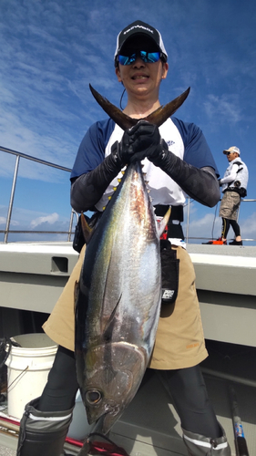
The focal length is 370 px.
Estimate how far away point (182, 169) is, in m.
1.148
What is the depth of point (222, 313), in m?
1.484
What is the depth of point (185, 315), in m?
1.269
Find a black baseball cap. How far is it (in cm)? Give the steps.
Pixel: (139, 32)
Edge pixels: (117, 36), (161, 37)
Span in pixels = √((161 - 117)² + (37 - 36)²) = 44 px
Actual span ≈ 15.8 cm
Distance = focal length · actual span / span in pixels = 370 · 15.8 / 44 = 132.9 cm
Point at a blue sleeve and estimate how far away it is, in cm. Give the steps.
Pixel: (92, 148)
Edge pixels: (71, 180), (109, 119)
Span in pixels = √((109 - 71)² + (180 - 119)²) = 72 px
Actual span ≈ 27.8 cm
Distance = focal length · actual span / span in pixels = 370 · 27.8 / 72 = 142.9 cm
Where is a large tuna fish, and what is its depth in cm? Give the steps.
Pixel: (118, 294)
Edge pixels: (102, 430), (151, 116)
Span in pixels = √((151 - 102)² + (430 - 116)²) = 318 px
Actual span ≈ 91.2 cm
Distance = focal length · actual span / span in pixels = 370 · 91.2 / 318 = 106.1 cm
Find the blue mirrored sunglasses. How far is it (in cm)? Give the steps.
Pixel: (141, 56)
Edge pixels: (118, 59), (160, 56)
Span in pixels = √((160 - 118)² + (59 - 56)²) = 42 px
Actual span ≈ 15.5 cm
Distance = focal length · actual span / span in pixels = 370 · 15.5 / 42 = 136.5 cm
